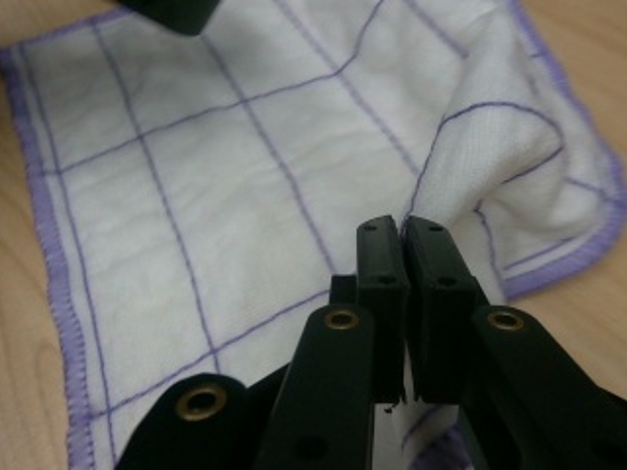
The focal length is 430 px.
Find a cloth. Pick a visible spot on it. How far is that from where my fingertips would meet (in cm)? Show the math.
Where the fingertips would meet: pixel (389, 259), depth: about 11.2 cm
Cloth: pixel (343, 112), depth: about 18.5 cm
Forward = object depth - fingertip depth = 18.5 - 11.2 = 7.3 cm
Right of the fingertips: about -1.4 cm
Down from the fingertips: about -5.9 cm
Distance = sqrt(forward^2 + right^2 + down^2) = sqrt(7.3^2 + (-1.4)^2 + (-5.9)^2) = 9.5 cm
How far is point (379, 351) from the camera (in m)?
0.08
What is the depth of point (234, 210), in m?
0.16
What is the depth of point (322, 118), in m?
0.18
